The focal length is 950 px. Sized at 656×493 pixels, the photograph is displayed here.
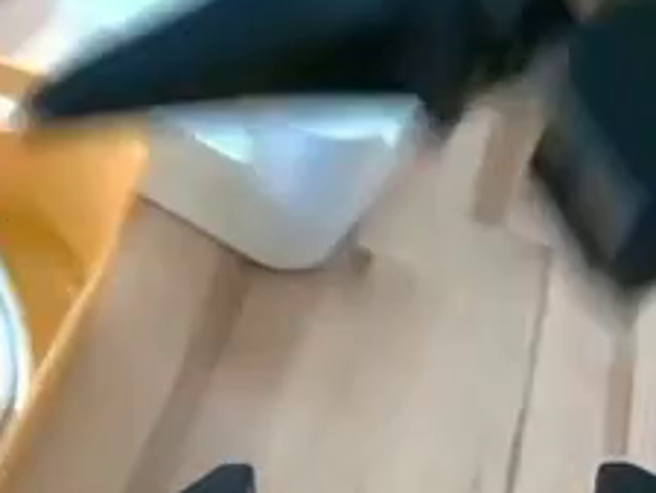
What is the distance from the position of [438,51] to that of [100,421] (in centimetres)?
21.7

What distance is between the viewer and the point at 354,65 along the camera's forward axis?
172 millimetres

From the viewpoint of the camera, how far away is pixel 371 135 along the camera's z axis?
0.35 meters

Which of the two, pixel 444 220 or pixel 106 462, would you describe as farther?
pixel 444 220

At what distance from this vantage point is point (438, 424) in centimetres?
36.4

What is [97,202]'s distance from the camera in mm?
335

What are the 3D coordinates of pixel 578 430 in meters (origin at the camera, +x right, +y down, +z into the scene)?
(0.102, 0.075, 0.377)

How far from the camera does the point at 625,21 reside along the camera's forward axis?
0.468 feet

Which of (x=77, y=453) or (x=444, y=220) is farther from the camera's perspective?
(x=444, y=220)

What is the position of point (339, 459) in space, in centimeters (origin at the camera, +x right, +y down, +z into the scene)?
(0.4, 7.9, 34.2)

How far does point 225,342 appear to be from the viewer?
369 mm

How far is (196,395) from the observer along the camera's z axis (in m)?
0.35

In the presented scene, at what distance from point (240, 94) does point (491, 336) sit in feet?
0.83

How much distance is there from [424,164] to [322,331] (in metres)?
0.13

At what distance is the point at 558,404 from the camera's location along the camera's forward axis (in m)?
0.39

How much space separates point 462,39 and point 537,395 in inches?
9.86

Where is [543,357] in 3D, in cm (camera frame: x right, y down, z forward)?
(9.3, 4.8, 40.1)

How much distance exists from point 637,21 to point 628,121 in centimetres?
1.7

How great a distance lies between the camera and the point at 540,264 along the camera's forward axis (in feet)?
1.45

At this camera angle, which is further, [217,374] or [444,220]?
[444,220]
